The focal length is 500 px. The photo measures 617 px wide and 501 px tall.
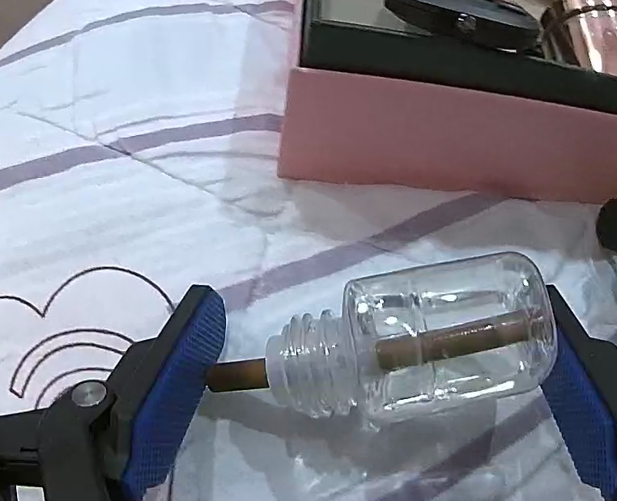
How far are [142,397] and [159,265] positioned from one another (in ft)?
0.194

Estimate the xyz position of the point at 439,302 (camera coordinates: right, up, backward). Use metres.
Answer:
(0.027, -0.011, -0.100)

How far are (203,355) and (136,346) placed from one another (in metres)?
0.018

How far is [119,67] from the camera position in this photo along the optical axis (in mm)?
170

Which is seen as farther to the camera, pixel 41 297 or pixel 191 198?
pixel 191 198

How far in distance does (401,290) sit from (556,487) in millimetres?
77

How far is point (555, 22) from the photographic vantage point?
166mm

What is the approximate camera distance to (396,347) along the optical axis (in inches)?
3.91

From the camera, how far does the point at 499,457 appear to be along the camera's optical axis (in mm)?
120

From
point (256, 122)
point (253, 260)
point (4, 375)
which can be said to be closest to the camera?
point (4, 375)

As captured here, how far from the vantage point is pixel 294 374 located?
0.338 feet

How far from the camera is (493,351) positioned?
9.6 cm

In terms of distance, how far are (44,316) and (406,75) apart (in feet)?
0.387

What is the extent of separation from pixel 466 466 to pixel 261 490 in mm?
52

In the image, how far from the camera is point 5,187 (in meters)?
0.137

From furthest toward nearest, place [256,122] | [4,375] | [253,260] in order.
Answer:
[256,122] → [253,260] → [4,375]

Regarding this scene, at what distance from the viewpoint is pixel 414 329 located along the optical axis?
0.100 meters

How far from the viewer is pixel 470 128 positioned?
14.0 centimetres

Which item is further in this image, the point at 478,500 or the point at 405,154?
the point at 405,154

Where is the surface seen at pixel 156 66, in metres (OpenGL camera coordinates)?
(-0.059, 0.067, -0.174)

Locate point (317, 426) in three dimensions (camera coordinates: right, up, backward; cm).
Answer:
(0.1, -4.4, -12.0)

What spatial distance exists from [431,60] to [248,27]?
0.339 feet

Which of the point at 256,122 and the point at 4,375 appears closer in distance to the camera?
the point at 4,375
